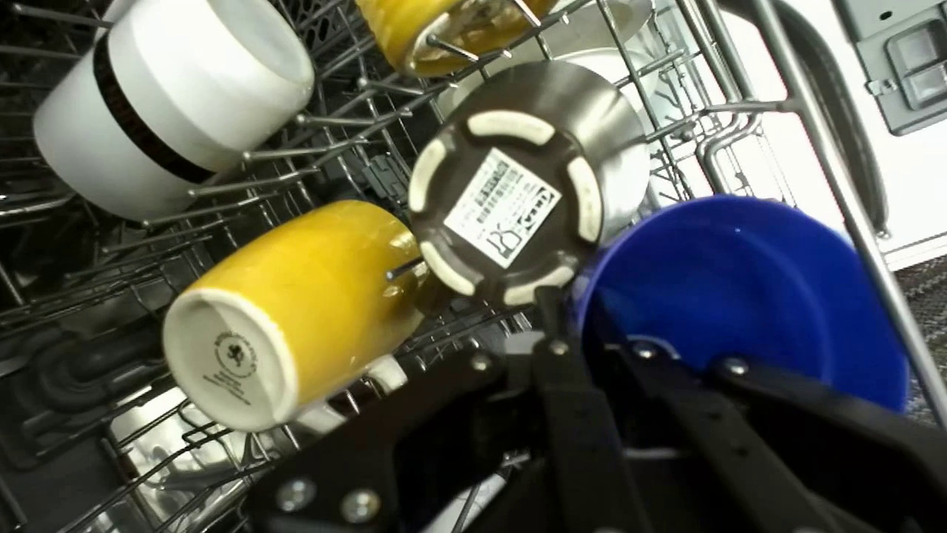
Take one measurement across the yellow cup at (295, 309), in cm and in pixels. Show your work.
Actual size ≈ 6.9 cm
Edges: (252, 242), (344, 387)
Apparent size = √((344 − 252)² + (387 − 242)²) = 172 px
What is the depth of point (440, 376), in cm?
11.3
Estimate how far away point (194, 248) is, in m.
0.328
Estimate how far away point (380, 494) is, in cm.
8.4
